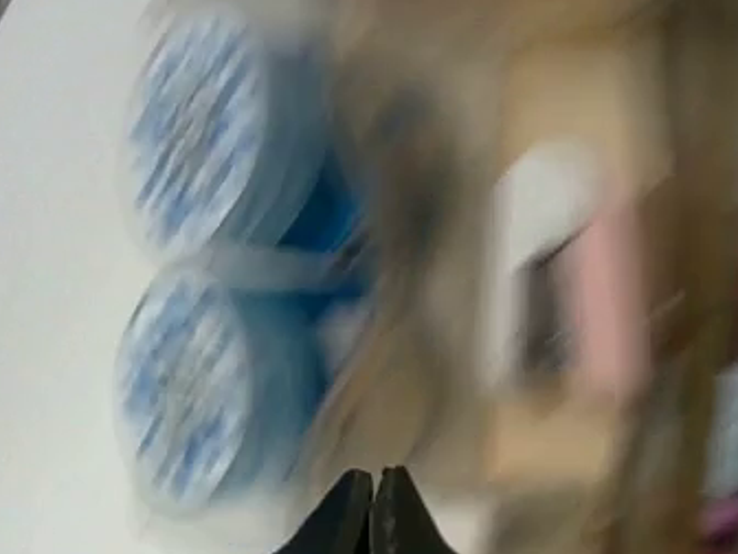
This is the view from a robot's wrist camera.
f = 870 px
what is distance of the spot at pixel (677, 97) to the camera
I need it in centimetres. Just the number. 20.9
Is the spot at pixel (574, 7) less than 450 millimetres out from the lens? yes
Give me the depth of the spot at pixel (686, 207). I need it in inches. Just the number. 8.3
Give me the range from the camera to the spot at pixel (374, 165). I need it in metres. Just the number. 0.230
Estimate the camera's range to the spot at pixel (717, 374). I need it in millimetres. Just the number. 213
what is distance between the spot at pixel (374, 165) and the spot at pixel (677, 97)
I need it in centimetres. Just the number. 7.6
